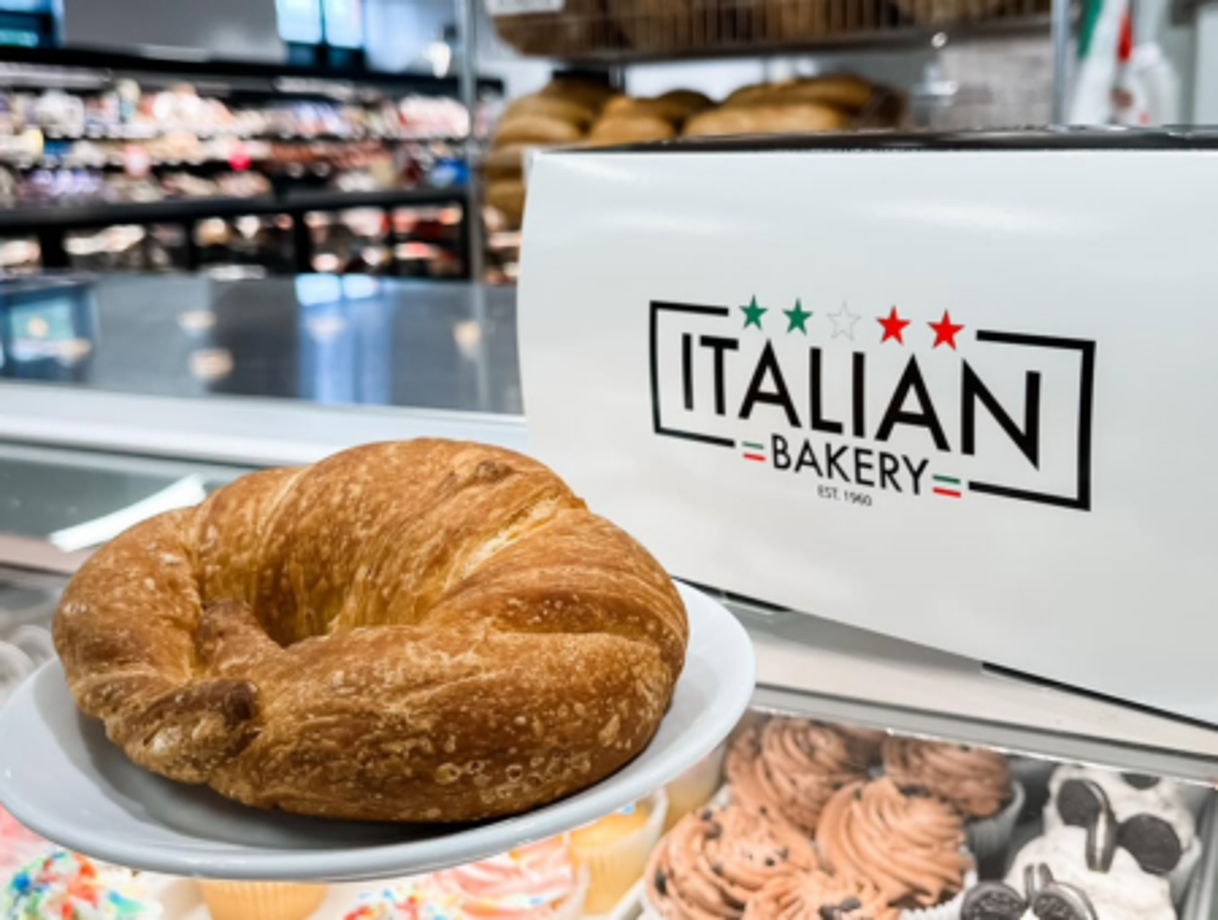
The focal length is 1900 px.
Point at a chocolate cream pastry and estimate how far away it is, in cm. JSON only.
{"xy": [791, 769], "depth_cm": 78.5}
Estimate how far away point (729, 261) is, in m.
0.724
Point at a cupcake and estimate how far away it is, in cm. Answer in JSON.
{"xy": [1132, 818], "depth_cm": 71.7}
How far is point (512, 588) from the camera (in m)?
0.582
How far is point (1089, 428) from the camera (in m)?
0.651
